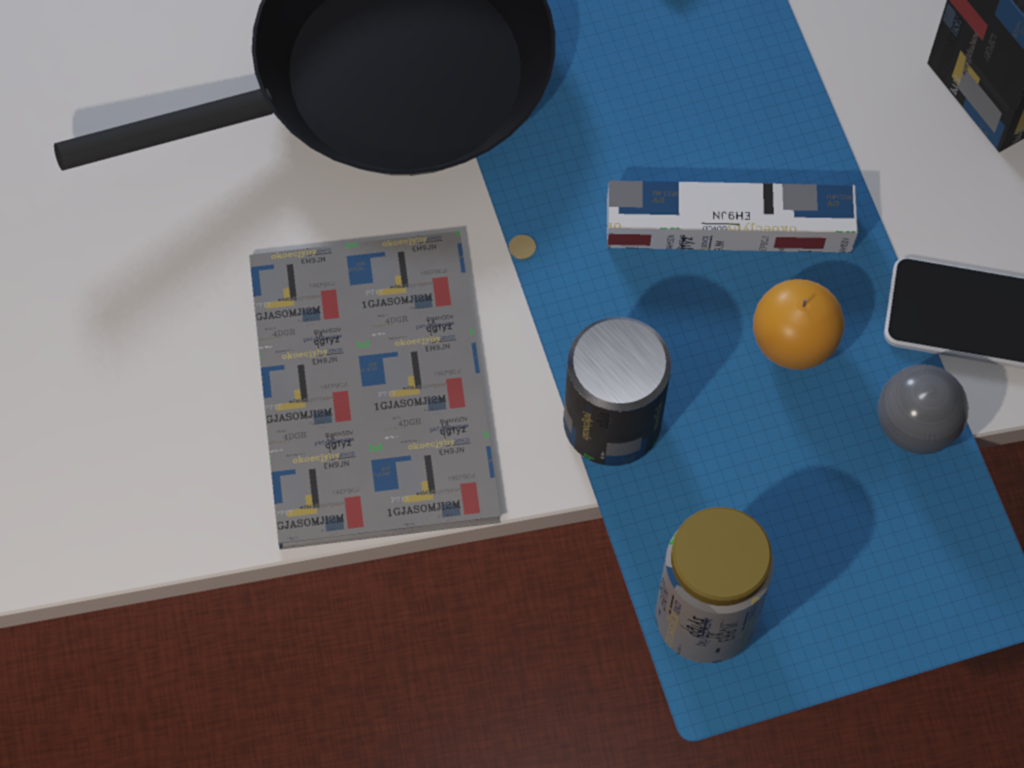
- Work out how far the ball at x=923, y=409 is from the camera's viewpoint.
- 1.78 m
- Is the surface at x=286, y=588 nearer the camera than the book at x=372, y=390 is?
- no
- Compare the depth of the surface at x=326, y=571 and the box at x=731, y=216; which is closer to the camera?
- the box at x=731, y=216
